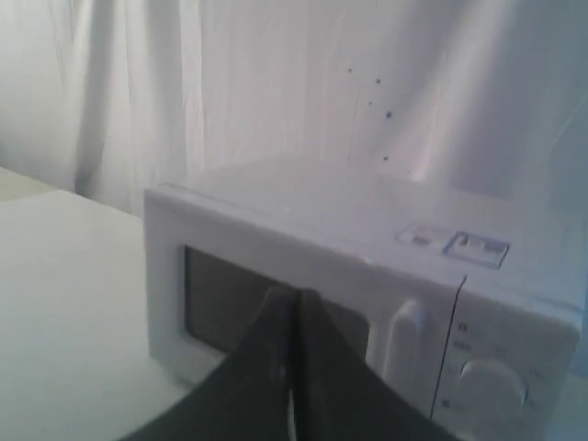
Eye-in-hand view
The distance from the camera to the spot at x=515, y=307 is 30.4 centimeters.
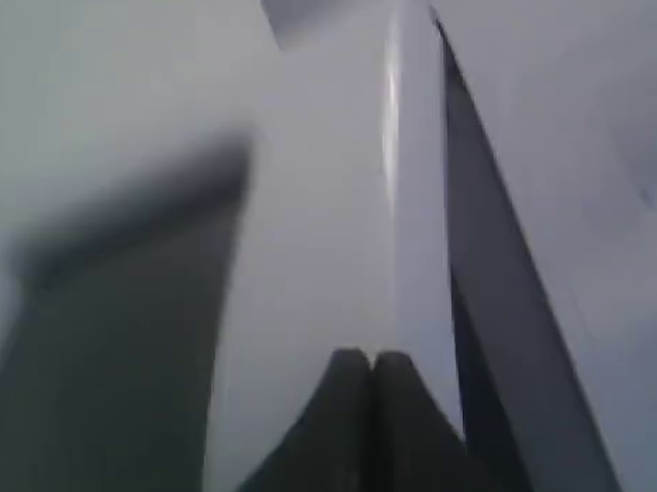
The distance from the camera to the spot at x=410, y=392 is 10.1 centimeters.
